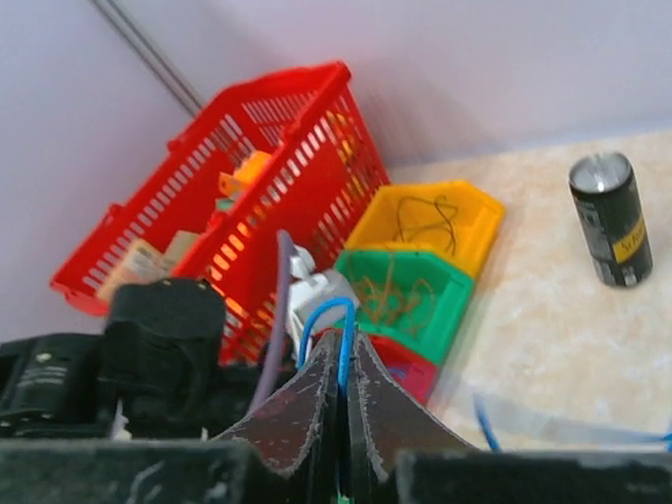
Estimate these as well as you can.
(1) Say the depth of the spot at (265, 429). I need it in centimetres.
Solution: Roughly 8.0cm.
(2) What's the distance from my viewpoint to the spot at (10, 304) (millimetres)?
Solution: It's 812mm away.
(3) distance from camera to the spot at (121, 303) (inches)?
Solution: 13.0in.
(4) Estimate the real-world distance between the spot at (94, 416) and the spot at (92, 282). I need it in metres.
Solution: It comes to 0.523m.
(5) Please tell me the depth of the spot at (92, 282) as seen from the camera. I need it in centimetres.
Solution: Its depth is about 81.4cm.
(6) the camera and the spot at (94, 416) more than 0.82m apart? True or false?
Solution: false
